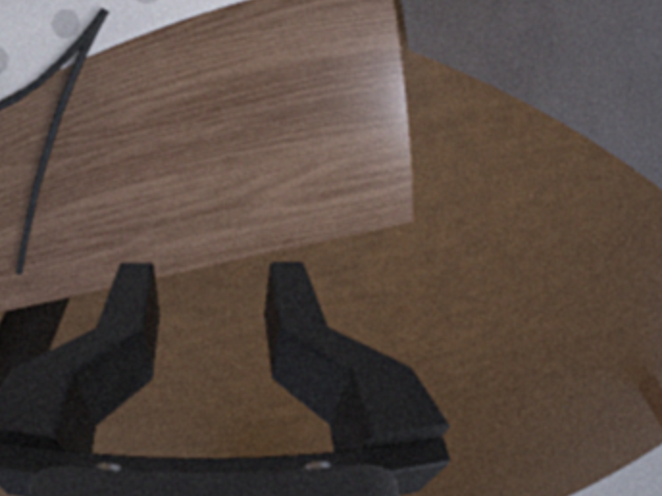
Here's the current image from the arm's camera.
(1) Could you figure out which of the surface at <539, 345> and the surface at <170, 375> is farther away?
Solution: The surface at <539, 345>
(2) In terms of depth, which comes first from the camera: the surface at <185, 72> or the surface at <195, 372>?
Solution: The surface at <185, 72>
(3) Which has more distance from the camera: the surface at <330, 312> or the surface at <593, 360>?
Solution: The surface at <593, 360>
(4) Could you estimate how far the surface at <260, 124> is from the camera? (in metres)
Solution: 0.23 m
